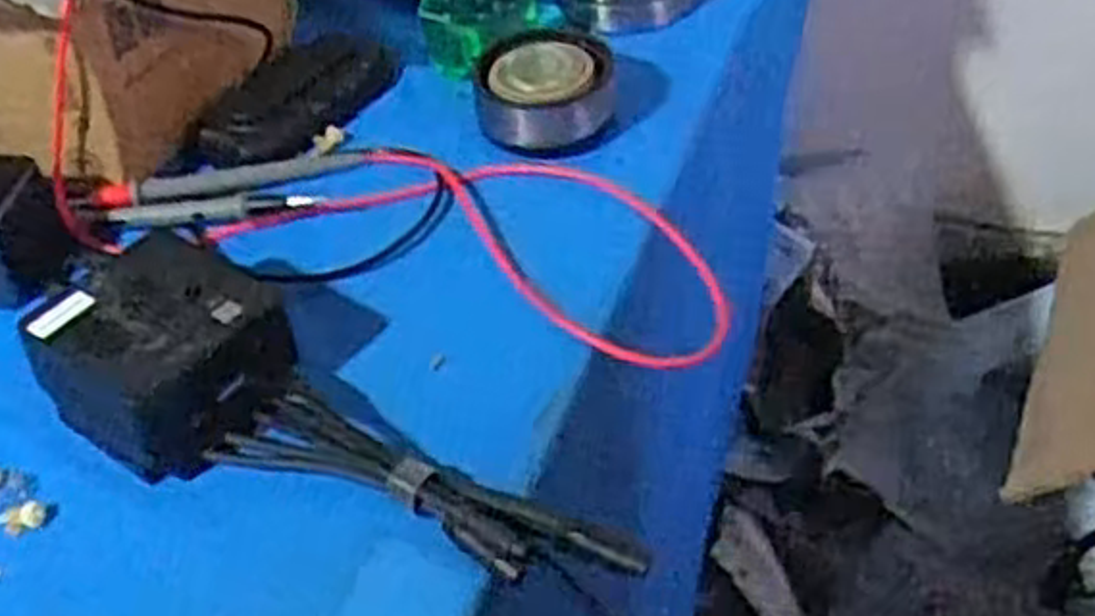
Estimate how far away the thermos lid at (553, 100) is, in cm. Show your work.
Edges: (473, 92), (617, 92)
Actual span ≈ 7.1 cm
Span in pixels = 617 - 473 = 144 px
Focal length ≈ 1300 px
Distance from the camera = focal length × actual span / span in pixels = 1300 × 7.1 / 144 = 64.1 cm
